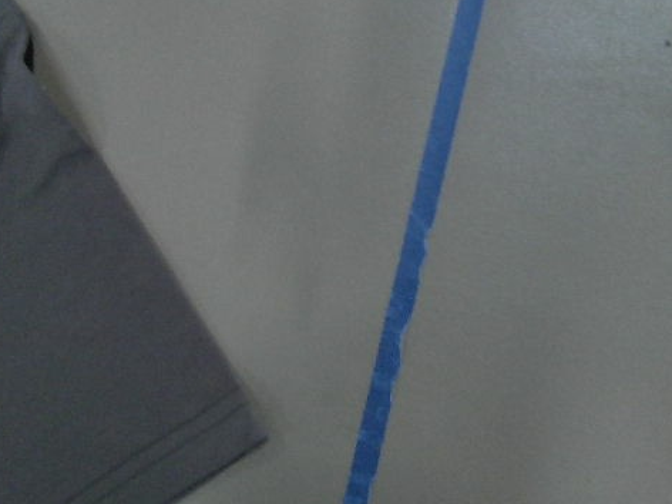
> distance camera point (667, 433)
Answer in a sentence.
The range from the camera to point (667, 433) is 23.3 cm.
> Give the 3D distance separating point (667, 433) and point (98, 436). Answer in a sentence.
Point (667, 433) and point (98, 436) are 22.2 cm apart.
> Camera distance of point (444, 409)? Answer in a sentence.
The camera sees point (444, 409) at a depth of 25.0 cm.
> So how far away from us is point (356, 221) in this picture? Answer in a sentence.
Point (356, 221) appears at a camera distance of 26.1 cm.
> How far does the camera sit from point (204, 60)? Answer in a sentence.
The depth of point (204, 60) is 27.8 cm.
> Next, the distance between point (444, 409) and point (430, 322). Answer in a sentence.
A string stretched from point (444, 409) to point (430, 322) would measure 3.3 cm.
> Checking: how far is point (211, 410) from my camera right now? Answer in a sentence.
Seen from the camera, point (211, 410) lies at a depth of 26.9 cm.
